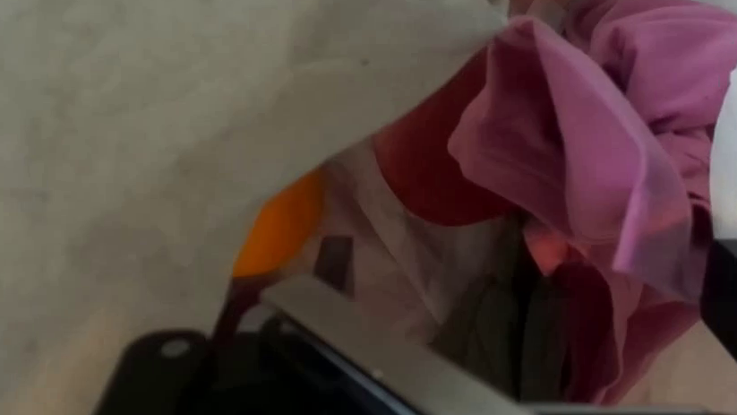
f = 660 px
Input: depth of the spot at (492, 306)
Measure in centimeters. Leave out the unit.
Output: 28.3
Input: the depth at the spot at (410, 277), in centimeters? Leave out the unit.
Output: 29.7
Input: what is distance of the spot at (146, 371) to the camera
Measure in centimeters. Leave out the unit.
Output: 9.8
